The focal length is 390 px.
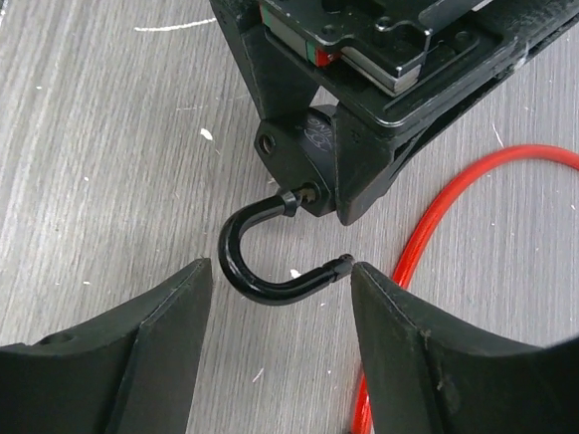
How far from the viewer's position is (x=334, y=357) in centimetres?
26.2

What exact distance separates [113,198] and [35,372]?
7.18 inches

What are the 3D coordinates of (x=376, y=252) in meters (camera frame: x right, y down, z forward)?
(0.063, 0.026, 0.286)

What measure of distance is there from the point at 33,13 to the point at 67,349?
21.9 cm

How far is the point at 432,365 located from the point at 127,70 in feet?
0.738

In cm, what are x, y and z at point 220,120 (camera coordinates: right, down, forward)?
(-4.3, -6.0, 24.5)

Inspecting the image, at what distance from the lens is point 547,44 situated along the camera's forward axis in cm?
12.8

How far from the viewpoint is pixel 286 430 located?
24.1cm

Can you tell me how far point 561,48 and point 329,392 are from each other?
1.411ft

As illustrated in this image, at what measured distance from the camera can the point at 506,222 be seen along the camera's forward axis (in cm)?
35.1

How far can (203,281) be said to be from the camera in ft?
0.451

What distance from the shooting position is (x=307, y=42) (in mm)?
110

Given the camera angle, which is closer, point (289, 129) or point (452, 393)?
point (452, 393)

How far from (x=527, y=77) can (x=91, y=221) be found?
41.3 centimetres

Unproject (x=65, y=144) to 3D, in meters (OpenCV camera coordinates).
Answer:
(-0.120, -0.039, 0.206)

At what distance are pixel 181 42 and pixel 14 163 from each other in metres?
0.118

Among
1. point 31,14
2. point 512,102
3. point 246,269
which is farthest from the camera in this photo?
point 512,102

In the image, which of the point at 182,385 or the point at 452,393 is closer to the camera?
the point at 452,393

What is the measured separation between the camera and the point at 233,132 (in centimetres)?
24.8

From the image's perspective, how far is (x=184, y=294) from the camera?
0.361ft

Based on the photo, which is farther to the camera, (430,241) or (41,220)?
(430,241)

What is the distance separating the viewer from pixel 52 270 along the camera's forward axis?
197 mm

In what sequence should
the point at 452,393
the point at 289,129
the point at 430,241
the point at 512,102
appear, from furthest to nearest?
the point at 512,102
the point at 430,241
the point at 289,129
the point at 452,393
